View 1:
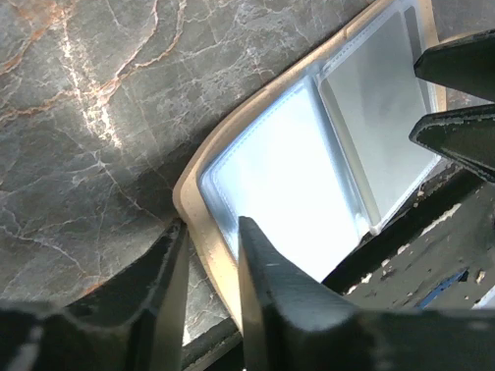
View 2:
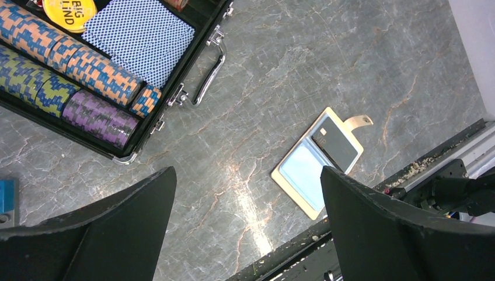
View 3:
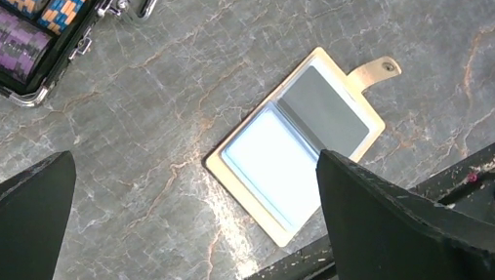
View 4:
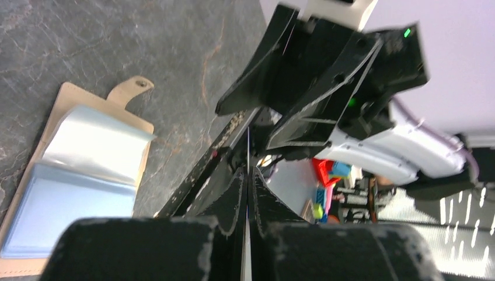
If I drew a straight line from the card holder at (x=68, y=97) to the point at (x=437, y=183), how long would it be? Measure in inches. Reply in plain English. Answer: Looks like 21 in.
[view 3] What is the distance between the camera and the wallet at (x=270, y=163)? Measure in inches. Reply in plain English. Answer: 15 in.
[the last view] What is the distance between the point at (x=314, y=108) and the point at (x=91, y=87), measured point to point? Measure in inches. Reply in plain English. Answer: It comes to 9 in.
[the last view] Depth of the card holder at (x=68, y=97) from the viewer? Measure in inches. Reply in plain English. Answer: Approximately 9 in.
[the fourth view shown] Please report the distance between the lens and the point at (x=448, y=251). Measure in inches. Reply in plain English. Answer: That's 143 in.
